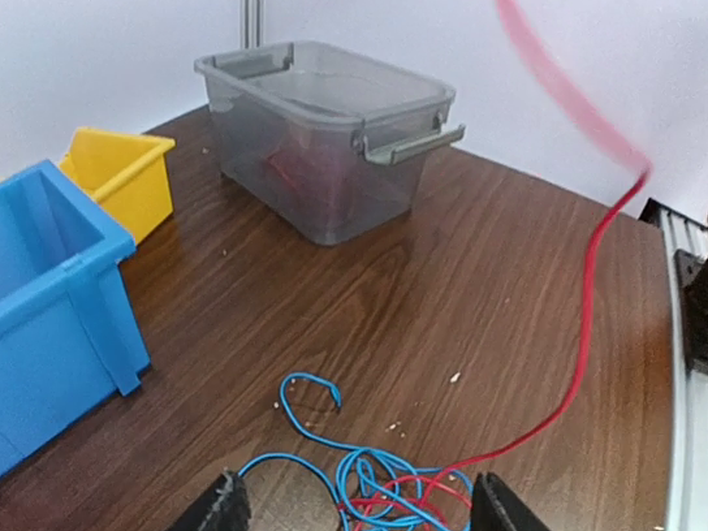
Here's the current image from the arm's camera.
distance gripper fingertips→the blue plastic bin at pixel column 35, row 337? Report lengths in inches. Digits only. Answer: 7.7
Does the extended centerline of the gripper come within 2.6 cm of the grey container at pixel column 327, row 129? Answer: no
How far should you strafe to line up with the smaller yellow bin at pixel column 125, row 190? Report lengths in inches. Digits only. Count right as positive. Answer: -7.8
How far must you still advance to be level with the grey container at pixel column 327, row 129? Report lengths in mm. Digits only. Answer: 247
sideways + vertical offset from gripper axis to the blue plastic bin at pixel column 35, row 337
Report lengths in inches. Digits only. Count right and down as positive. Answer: (-6.7, 0.9)
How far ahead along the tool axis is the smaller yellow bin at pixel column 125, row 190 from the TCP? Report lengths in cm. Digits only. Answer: 26.7
